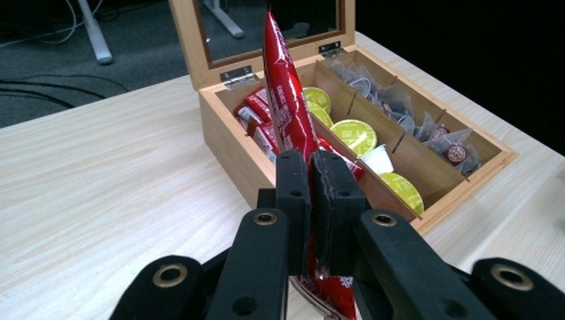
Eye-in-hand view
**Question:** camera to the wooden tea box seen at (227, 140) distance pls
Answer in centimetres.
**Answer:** 27.8 cm.

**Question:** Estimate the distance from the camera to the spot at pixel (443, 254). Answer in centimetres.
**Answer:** 28.6 cm.

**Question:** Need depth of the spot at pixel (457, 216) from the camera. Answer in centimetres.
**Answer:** 31.9 cm.

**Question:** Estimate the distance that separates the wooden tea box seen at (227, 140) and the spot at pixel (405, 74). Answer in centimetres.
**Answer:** 36.9 cm.

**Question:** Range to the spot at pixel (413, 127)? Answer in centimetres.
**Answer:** 31.6 cm.

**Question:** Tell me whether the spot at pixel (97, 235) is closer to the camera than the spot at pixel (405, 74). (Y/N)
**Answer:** Y.

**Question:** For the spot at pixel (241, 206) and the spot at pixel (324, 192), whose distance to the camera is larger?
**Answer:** The spot at pixel (241, 206).

